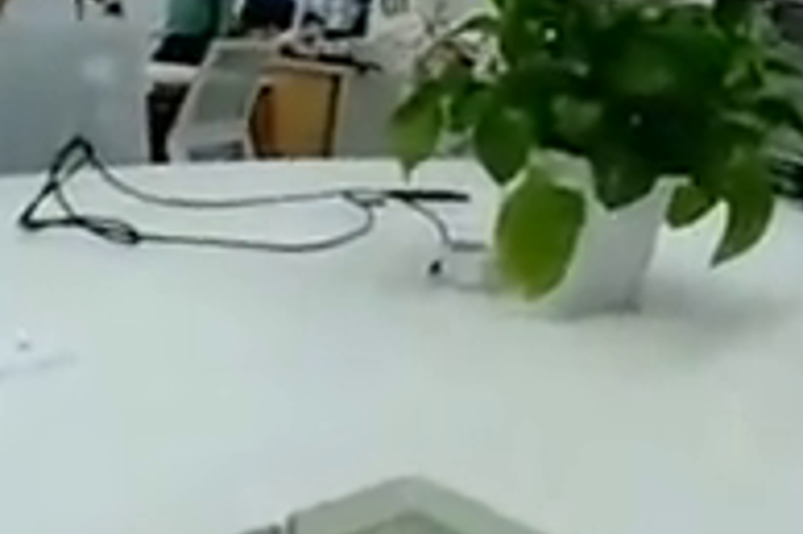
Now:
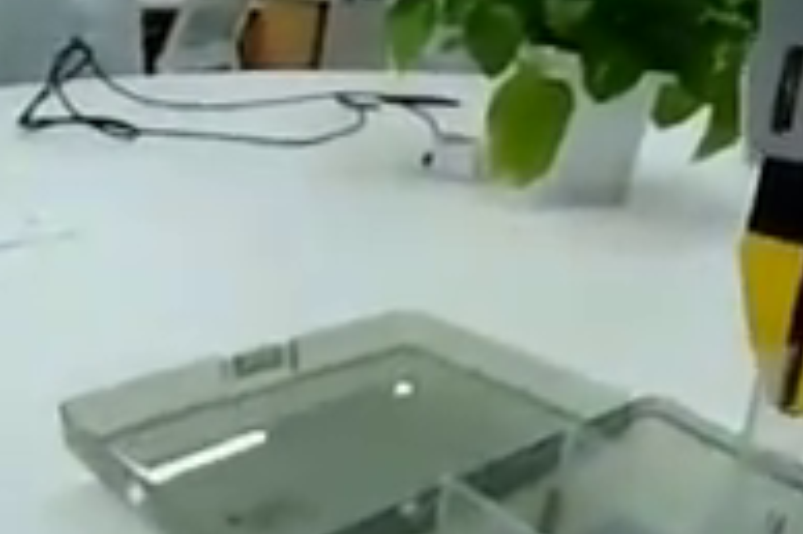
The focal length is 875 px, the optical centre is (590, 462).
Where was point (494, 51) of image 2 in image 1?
[503, 158]
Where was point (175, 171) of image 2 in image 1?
[178, 283]
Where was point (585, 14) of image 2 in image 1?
[596, 118]
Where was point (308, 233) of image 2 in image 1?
[311, 360]
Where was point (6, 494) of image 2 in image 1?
out of view
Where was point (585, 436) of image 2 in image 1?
out of view
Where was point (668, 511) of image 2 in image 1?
out of view
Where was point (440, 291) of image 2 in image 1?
[448, 430]
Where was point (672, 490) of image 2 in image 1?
out of view
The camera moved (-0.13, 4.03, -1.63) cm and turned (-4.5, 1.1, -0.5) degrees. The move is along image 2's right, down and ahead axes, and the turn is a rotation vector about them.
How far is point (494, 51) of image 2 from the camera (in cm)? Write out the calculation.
Same point in image 1: (503, 158)
Lens distortion: too large to triangulate
Estimated depth ≈ 63.5 cm
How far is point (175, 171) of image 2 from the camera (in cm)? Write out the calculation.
Same point in image 1: (178, 283)
Lens distortion: too large to triangulate
Estimated depth ≈ 58.6 cm
